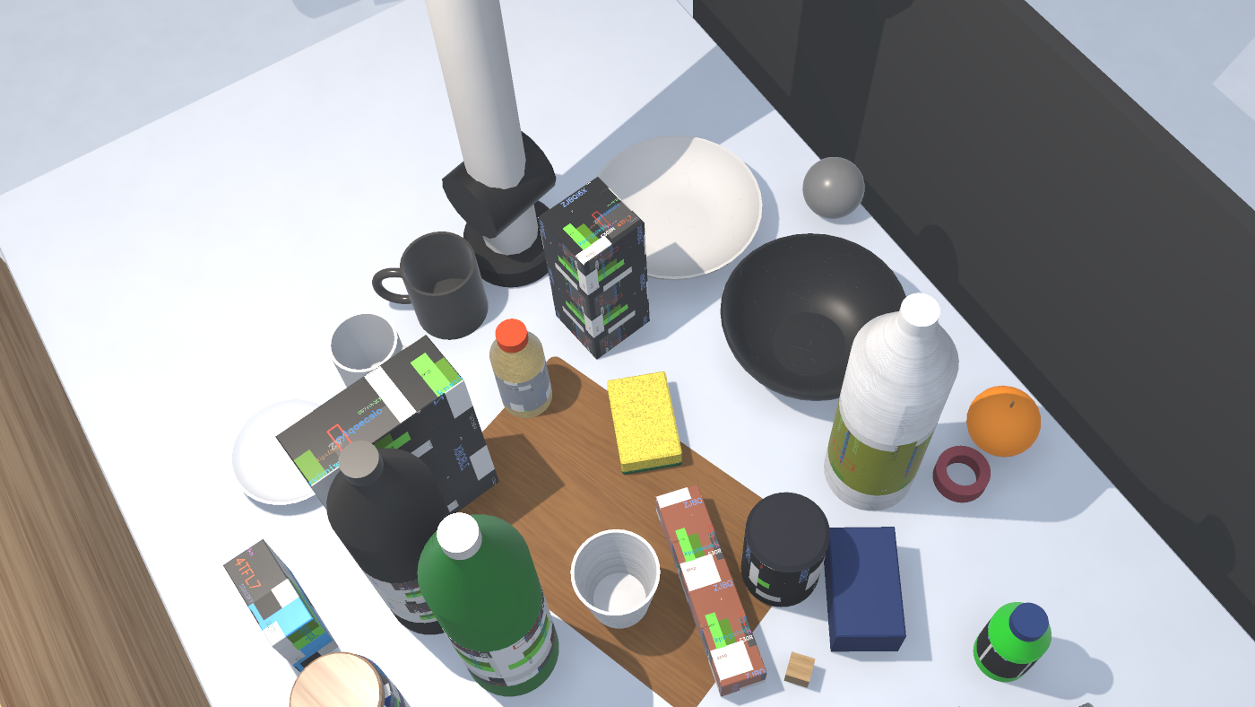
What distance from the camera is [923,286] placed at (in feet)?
4.348

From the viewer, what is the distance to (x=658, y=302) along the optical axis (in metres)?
1.330

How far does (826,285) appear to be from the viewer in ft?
4.296

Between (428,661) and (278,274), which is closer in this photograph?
(428,661)

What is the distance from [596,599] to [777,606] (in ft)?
0.557

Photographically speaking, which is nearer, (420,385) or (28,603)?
(28,603)

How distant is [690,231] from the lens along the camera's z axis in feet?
4.482

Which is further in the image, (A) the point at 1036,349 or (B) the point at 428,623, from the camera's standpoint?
(A) the point at 1036,349

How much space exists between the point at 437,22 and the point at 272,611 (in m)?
0.526

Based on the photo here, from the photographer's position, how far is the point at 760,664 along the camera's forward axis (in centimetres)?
110.4

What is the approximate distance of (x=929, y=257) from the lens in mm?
1653

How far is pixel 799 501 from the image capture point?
109.8 centimetres

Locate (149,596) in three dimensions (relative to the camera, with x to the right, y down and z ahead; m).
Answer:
(-0.490, 0.249, 1.275)

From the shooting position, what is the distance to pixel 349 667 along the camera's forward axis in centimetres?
106.1

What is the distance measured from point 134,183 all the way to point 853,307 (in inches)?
32.70

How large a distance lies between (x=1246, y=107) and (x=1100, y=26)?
31.0cm

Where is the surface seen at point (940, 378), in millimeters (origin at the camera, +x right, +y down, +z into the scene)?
(251, 20, 997)
